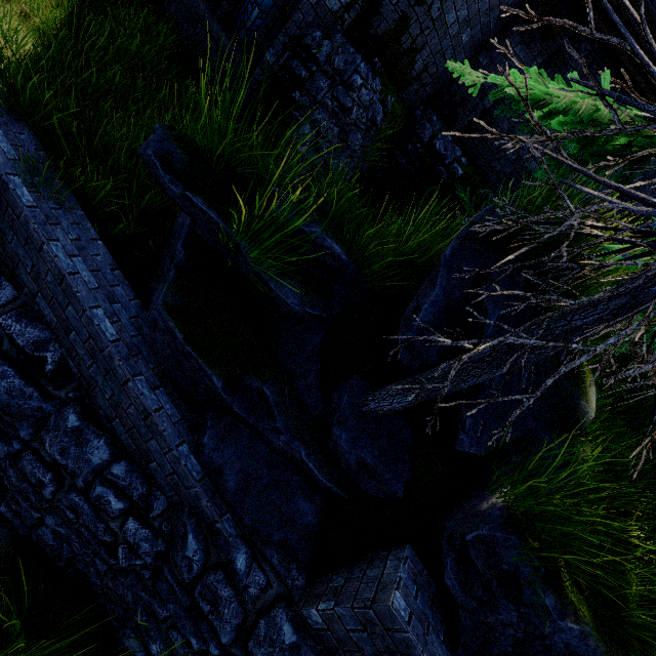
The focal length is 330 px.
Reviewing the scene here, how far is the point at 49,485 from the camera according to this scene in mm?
3330

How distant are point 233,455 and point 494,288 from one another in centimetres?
281

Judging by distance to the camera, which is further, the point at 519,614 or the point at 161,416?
the point at 161,416

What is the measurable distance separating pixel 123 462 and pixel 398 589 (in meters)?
2.73

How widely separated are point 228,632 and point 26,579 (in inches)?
88.8

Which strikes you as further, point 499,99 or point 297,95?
point 499,99

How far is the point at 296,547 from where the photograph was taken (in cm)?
300

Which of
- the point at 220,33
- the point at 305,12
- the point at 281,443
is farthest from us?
the point at 220,33

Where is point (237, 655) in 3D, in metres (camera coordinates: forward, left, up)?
(2.78, 0.77, -2.77)

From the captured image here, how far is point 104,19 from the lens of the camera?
4691mm

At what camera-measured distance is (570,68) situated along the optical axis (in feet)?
21.6

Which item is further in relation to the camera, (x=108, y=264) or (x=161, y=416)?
(x=108, y=264)

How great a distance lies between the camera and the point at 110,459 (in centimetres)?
324

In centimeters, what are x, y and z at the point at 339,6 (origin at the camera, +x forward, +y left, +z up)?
(531, -19, 520)

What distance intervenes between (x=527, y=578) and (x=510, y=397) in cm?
124

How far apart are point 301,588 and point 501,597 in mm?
1641

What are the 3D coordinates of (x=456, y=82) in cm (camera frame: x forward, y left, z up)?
(734, -288, 549)

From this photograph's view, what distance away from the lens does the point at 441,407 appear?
304cm

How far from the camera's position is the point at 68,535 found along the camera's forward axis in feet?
11.1

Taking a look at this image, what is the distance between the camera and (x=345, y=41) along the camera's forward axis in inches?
212

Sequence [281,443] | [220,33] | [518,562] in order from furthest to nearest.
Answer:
[220,33], [281,443], [518,562]

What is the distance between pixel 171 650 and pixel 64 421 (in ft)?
8.00

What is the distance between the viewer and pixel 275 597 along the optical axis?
2.84m
